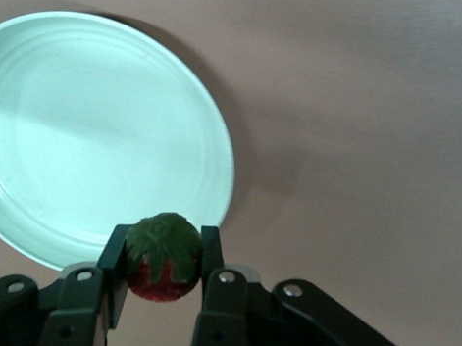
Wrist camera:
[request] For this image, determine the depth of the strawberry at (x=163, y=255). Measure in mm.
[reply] 129mm
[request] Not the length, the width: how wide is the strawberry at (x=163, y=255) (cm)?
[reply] 2.7cm
